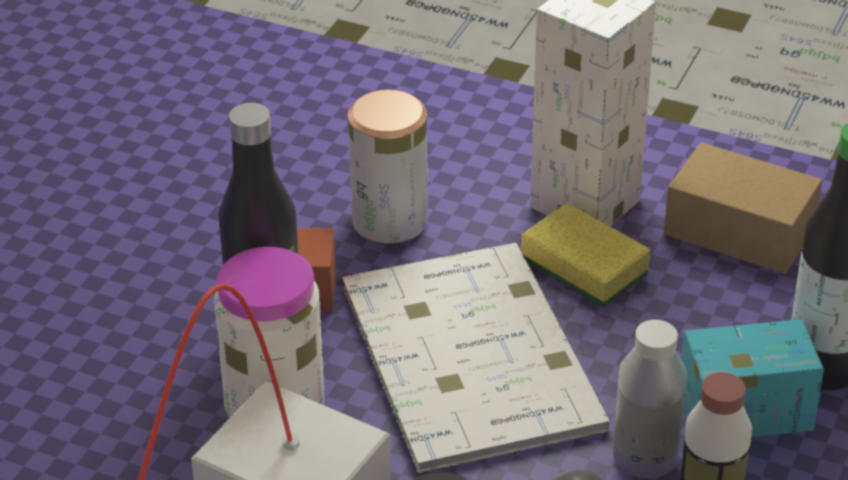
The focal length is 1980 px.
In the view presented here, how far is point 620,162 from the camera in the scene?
5.564 feet

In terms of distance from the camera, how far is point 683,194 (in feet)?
5.530

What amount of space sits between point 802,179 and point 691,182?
0.312ft

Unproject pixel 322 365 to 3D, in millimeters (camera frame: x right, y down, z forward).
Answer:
(-79, 97, 1535)

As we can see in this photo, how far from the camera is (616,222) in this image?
5.698 ft

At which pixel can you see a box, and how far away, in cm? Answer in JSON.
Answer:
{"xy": [591, 105], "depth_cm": 163.9}

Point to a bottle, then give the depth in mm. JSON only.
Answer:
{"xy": [650, 403], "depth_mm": 1450}

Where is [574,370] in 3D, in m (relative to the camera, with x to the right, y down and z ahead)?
(0.119, 0.104, 1.575)

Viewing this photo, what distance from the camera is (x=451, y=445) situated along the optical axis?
1512 millimetres

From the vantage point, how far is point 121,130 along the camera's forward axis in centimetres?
184.7

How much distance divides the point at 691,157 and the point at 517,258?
180mm

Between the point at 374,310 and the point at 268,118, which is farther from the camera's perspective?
the point at 374,310

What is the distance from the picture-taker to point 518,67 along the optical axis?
3168 millimetres

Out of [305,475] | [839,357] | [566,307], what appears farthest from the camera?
[566,307]

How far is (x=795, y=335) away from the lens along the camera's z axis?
1524 mm

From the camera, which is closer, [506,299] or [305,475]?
[305,475]

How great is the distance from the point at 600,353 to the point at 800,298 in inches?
6.72

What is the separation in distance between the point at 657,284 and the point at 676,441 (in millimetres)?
216

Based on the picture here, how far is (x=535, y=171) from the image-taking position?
172.4 centimetres
